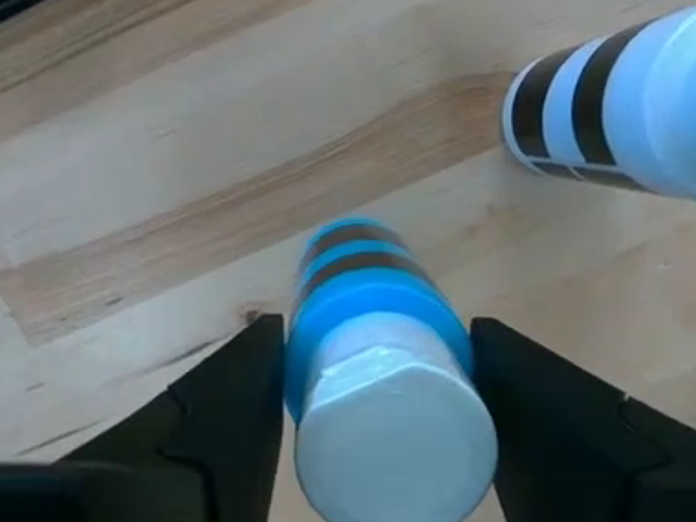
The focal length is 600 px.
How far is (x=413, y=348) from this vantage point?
81 mm

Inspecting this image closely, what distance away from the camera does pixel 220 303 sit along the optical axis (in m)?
0.17

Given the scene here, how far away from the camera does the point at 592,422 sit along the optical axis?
0.07 m

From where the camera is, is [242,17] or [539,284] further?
[539,284]

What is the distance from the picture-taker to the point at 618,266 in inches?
6.96

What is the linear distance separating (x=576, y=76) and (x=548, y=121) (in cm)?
1.3

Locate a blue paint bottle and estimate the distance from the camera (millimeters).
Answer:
[374,348], 82 millimeters

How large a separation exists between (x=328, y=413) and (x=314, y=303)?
1.14 inches

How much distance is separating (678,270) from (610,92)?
95 mm

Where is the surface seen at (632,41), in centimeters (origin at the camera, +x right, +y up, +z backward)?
(5.1, 3.9, -10.6)

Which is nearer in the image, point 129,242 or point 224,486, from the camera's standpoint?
point 224,486

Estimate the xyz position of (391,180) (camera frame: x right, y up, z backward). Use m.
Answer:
(0.012, 0.023, -0.168)

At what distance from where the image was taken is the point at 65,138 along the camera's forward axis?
161mm

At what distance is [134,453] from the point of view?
0.06 meters

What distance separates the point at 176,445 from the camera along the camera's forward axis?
0.203 ft

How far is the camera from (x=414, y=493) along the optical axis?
0.08 meters

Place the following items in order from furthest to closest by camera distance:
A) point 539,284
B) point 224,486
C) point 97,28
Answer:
point 539,284 → point 97,28 → point 224,486

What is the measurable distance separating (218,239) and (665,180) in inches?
4.49
